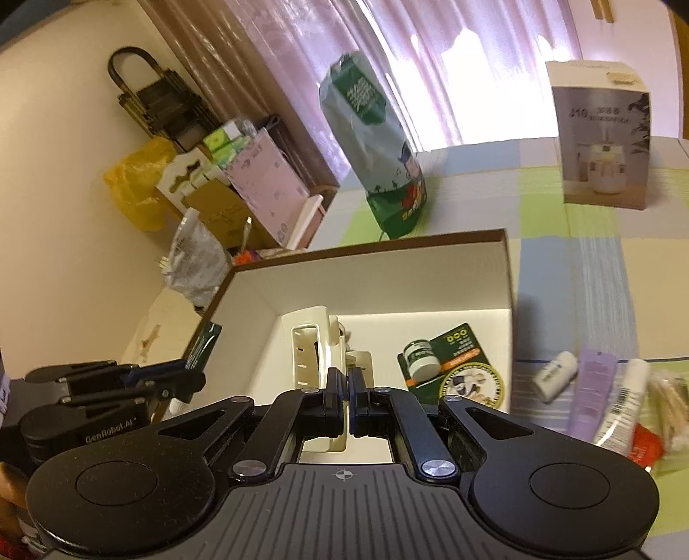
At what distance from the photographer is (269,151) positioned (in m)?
1.24

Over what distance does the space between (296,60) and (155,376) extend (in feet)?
5.11

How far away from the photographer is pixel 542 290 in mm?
319

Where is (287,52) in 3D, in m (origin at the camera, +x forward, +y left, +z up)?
(1.180, 0.269, 1.162)

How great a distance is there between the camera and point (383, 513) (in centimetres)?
4.5

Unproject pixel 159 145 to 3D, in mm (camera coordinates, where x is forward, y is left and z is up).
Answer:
(1239, 891, 739)

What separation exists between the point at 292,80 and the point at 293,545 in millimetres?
1697

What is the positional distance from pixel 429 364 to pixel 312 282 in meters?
0.17

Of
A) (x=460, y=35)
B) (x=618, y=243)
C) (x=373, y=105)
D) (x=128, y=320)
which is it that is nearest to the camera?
(x=618, y=243)

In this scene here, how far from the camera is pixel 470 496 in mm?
49

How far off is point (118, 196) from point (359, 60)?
1.33 m

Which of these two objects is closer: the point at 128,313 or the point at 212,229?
the point at 212,229

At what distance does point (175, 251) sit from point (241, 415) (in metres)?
1.10

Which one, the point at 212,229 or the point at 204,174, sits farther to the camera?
the point at 212,229

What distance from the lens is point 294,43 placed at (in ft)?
3.72

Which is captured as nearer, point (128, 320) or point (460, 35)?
point (460, 35)

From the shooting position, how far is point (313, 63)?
120.7 cm

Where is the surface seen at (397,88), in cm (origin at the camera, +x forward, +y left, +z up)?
(119.9, -23.9, 93.2)

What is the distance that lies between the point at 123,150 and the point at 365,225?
146.7 cm

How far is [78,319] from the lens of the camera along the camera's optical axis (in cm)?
111.5

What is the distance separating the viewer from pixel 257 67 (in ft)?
4.26

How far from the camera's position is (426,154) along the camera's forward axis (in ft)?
1.99

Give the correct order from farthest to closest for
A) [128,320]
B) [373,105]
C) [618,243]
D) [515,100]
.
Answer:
1. [128,320]
2. [515,100]
3. [373,105]
4. [618,243]
